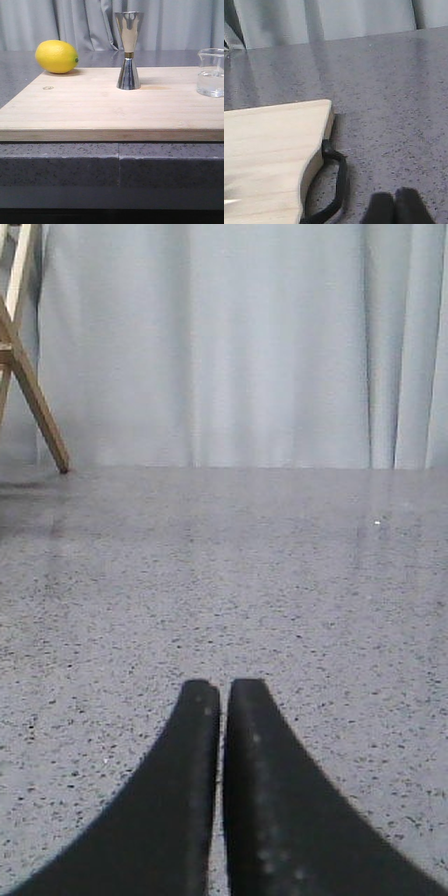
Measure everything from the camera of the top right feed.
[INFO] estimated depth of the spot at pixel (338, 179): 29.8 cm
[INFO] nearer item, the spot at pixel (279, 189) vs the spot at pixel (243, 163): the spot at pixel (279, 189)
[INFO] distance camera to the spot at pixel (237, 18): 75.0 cm
